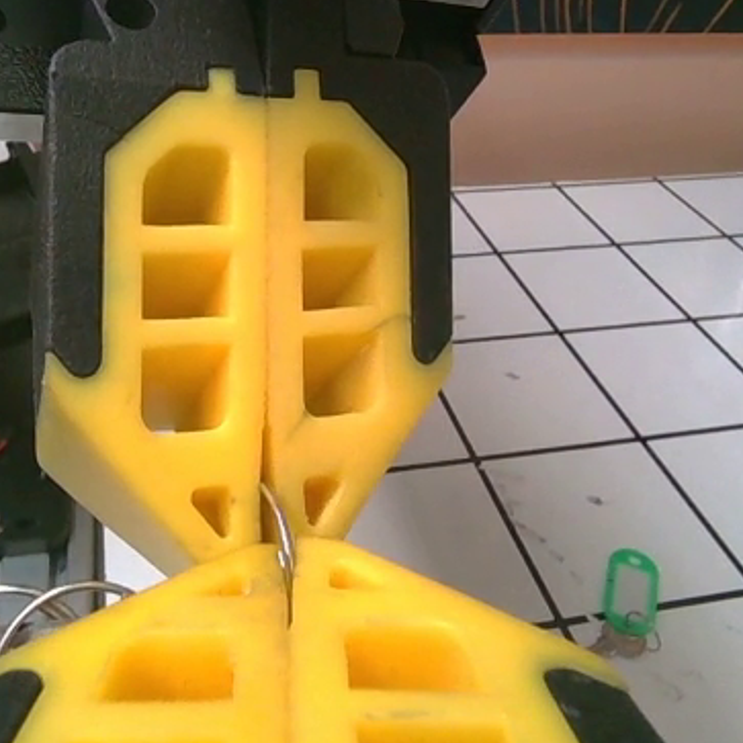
Quick check: fingertips to the key at (625, 590), along the approach axis, how far? 0.202 meters
alignment move for the key at (625, 590)? Right: 0.161 meters, down: 0.218 meters
